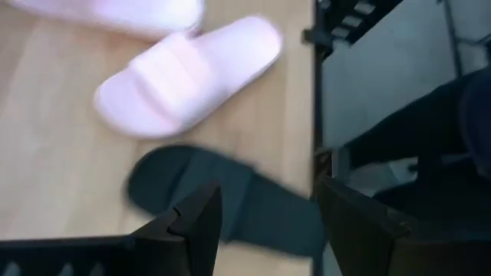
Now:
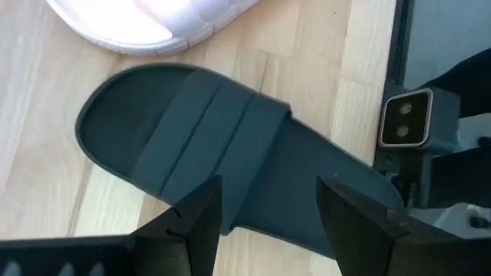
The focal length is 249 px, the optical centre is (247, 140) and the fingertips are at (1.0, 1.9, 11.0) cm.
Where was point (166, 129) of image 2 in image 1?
[183, 187]
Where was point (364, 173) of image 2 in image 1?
[306, 203]
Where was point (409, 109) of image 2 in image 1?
[325, 159]
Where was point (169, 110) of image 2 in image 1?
[183, 174]
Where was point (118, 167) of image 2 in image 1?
[155, 213]
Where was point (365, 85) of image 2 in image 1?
[300, 145]
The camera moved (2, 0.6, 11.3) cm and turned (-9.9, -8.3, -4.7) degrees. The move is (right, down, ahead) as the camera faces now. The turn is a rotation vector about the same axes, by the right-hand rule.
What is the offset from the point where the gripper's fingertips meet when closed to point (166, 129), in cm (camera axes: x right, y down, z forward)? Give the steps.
Match in image 1: (183, 187)
Lens distortion: small
Corrected for the turn = (183, 187) rotated by (9.9, 8.3, 4.7) degrees = (219, 139)
Shift in x = 219 - 166 = 53 px
Pixels from centre = 219 - 247 = -28 px
Depth = (focal length × move right - pixels from centre × move ahead) / shift = (249 × 2 - (-28) × 11.3) / 53 = (498 - (-316.4)) / 53 = 814.4 / 53 = 15.4 cm
Right of the camera = (x - centre x) × depth / focal length = (166 - 247) × 15.4 / 249 = -5.0 cm
Down from the camera = (y - centre y) × depth / focal length = (129 - 140) × 15.4 / 249 = -0.7 cm
From the fingertips = (right, down, depth) - fingertips = (-5.0, -0.7, 15.4) - (1.0, 1.9, 11.0) = (-6.0, -2.6, 4.4) cm
Would closing now pinch that exact spot? no
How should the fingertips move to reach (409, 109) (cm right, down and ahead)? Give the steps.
Match in image 1: (325, 159)
Lens distortion: small
Corrected for the turn = (325, 159) rotated by (9.9, 8.3, 4.7) degrees = (367, 124)
Shift in x = 367 - 409 = -42 px
Pixels from centre = 367 - 247 = 120 px
Depth = (focal length × move right - pixels from centre × move ahead) / shift = (249 × 2 - 120 × 11.3) / (-42) = (498 - 1356) / (-42) = -858 / (-42) = 20.4 cm
Right of the camera ≈ 13.4 cm
Down from the camera ≈ -2.6 cm
From the fingertips = (right, down, depth) - fingertips = (13.4, -2.6, 20.4) - (1.0, 1.9, 11.0) = (12.4, -4.5, 9.4) cm
Would closing now pinch that exact spot? no
